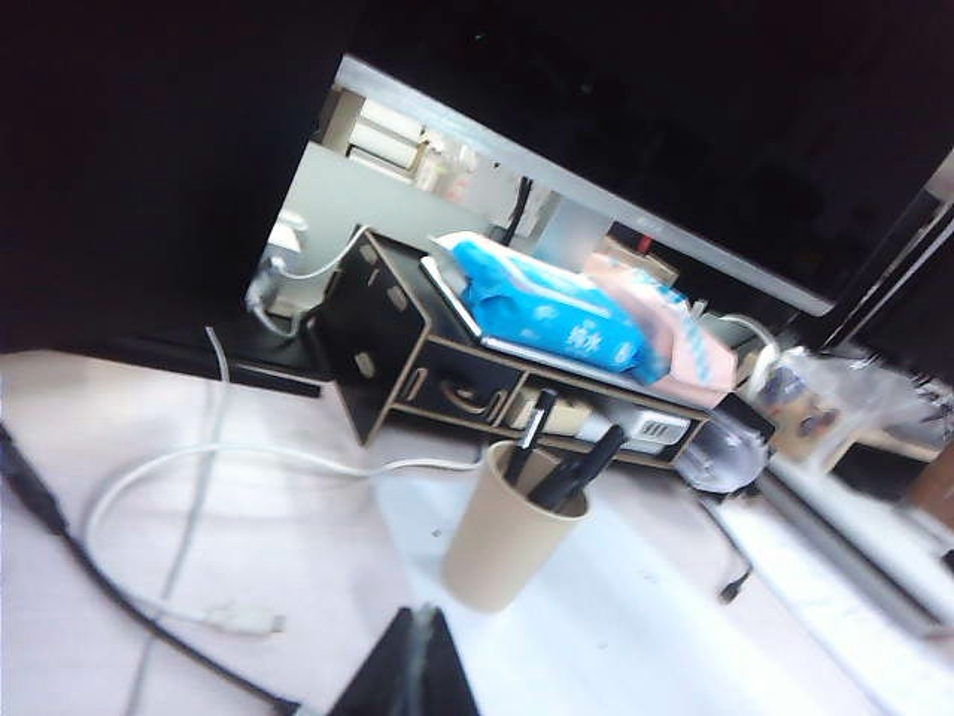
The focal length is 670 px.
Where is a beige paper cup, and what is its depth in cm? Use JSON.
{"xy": [504, 537], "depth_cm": 41.0}
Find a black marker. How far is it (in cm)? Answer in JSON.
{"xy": [547, 396], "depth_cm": 45.7}
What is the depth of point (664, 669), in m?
0.483
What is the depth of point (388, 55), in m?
0.457
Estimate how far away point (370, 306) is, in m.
0.583
